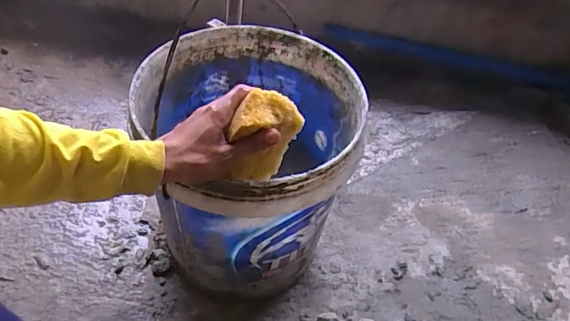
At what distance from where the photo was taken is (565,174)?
1.073 m

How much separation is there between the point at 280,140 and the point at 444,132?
2.272 feet

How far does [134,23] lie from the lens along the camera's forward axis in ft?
3.939

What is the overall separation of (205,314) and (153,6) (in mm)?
766

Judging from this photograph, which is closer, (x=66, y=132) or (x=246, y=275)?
(x=66, y=132)

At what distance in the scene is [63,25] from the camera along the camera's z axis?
1.144m

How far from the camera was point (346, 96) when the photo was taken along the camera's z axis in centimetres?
66.5

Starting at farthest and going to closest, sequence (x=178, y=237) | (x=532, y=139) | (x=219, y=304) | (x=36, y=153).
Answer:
(x=532, y=139) → (x=219, y=304) → (x=178, y=237) → (x=36, y=153)

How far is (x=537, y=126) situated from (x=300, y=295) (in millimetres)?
762

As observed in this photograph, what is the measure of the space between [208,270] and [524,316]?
510mm

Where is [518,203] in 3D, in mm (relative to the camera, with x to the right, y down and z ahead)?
(457, 83, 990)

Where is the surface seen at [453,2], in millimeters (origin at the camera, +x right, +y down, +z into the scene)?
(388, -367, 1138)

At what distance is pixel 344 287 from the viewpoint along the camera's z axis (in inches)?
31.19

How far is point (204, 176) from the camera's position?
0.476 meters

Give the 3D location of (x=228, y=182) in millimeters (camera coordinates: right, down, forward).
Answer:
(-60, 23, 501)

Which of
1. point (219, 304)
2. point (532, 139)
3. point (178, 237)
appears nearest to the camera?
point (178, 237)

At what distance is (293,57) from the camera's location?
0.709m

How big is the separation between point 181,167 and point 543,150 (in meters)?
0.953

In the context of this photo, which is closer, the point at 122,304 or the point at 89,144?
the point at 89,144

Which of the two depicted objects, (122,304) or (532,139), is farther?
(532,139)

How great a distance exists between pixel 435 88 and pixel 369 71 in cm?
17.4

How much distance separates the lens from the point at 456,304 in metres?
0.801

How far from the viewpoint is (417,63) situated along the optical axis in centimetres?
123.8
